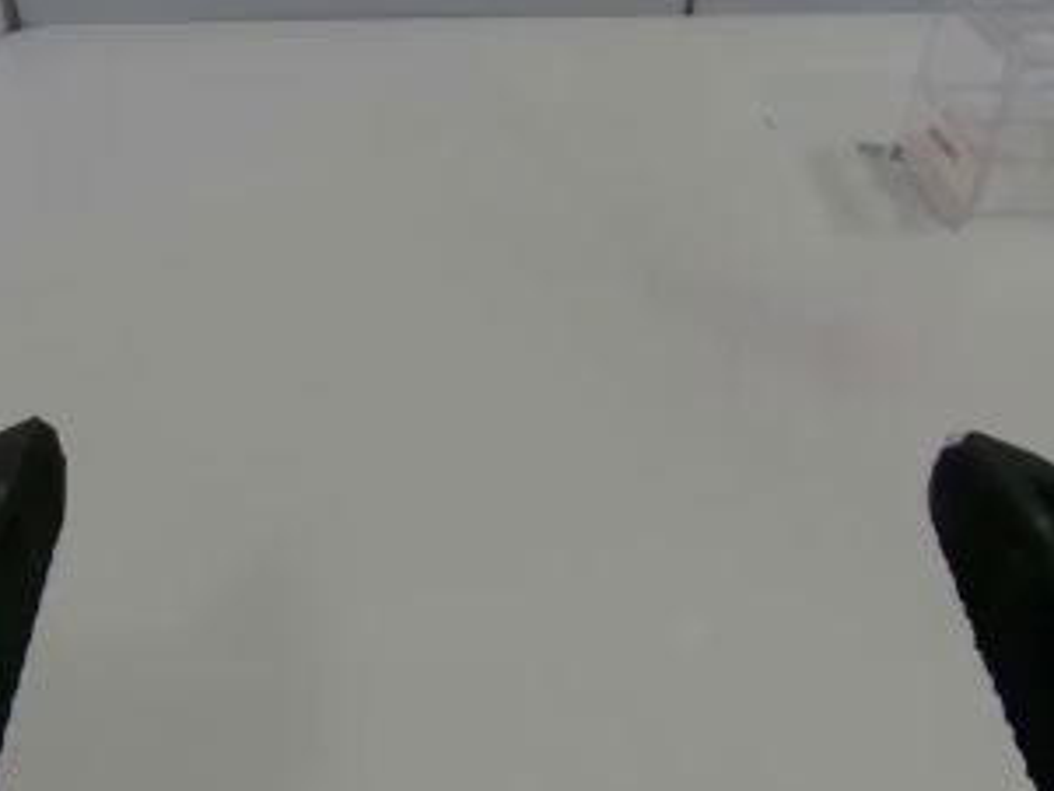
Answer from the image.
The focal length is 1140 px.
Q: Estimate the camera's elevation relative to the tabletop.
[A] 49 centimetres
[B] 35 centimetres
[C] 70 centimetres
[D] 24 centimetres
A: D
